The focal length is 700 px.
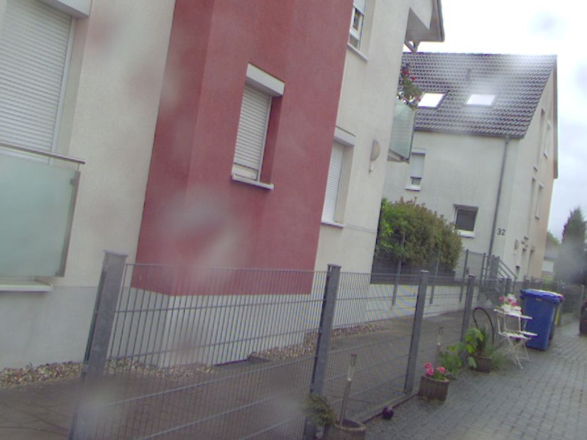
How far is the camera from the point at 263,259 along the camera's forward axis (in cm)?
869

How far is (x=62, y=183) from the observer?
639 cm

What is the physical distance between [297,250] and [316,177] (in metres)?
1.02

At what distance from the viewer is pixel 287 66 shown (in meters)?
8.62

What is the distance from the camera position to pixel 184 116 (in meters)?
7.24

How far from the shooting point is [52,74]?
631cm

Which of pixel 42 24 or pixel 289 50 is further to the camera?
pixel 289 50

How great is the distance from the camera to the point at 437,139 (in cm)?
2616

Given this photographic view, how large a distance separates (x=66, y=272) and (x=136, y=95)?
1838 millimetres

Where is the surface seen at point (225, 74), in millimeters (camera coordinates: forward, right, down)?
(7522, -731, -1506)

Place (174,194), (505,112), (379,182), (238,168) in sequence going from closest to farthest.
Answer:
(174,194) → (238,168) → (379,182) → (505,112)

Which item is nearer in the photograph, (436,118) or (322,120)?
(322,120)

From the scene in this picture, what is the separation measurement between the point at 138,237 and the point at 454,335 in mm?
4273

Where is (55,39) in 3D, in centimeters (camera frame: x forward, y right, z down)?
(626, -212, -155)

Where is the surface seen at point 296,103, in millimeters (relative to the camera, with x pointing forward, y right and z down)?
(8960, 35, -1433)

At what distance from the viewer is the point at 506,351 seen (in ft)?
32.2

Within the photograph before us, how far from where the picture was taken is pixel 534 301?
13.3 m

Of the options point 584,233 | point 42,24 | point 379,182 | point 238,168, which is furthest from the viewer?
point 584,233

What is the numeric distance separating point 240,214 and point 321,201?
2.08m

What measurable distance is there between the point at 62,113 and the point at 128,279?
179 centimetres

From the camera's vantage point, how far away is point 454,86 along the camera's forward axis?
28.6 m

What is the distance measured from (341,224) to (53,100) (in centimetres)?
644

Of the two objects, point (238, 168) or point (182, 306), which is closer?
point (182, 306)
